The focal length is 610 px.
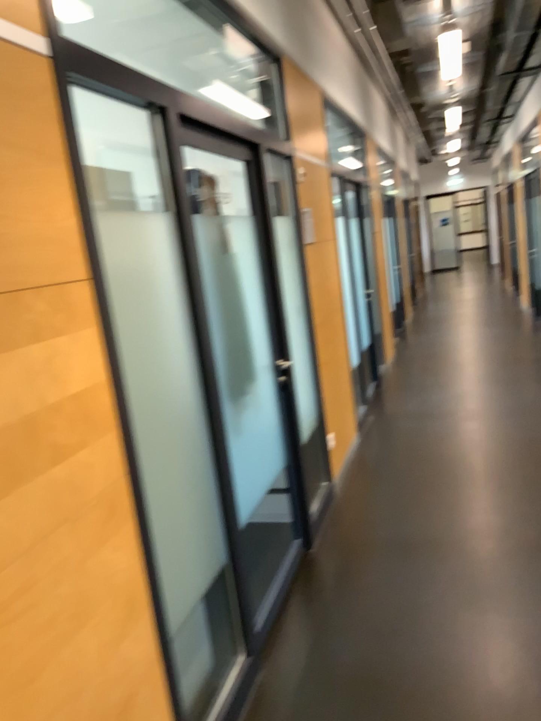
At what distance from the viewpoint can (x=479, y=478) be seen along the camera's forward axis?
3.81m

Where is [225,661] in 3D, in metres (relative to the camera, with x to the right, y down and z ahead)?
(-0.16, 1.14, 2.22)

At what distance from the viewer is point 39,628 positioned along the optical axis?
1.21 meters

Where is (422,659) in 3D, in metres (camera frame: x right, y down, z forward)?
(0.58, 1.15, 2.27)

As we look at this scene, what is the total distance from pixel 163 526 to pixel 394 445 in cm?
303

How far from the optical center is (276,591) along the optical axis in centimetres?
271

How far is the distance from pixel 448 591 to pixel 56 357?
6.93 ft

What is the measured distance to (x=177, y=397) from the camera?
193 cm

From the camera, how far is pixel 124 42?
3.93 m

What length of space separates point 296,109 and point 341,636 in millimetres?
2865

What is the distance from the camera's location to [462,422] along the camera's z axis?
4855mm

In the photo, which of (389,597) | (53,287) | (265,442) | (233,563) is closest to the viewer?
(53,287)

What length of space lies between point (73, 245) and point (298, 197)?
242cm

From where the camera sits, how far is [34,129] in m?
1.29

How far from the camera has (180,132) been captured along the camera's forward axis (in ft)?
7.00

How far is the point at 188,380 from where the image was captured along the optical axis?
2014mm

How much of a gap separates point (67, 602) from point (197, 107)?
63.8 inches

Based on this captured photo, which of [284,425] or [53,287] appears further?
[284,425]

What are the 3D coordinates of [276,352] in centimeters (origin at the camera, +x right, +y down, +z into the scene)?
(3, 0, 298)

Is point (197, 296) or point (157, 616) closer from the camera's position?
point (157, 616)

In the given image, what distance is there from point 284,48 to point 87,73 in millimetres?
2280

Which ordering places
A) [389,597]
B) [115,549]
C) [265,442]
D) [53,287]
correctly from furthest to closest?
[265,442]
[389,597]
[115,549]
[53,287]

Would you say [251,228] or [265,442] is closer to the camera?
[251,228]
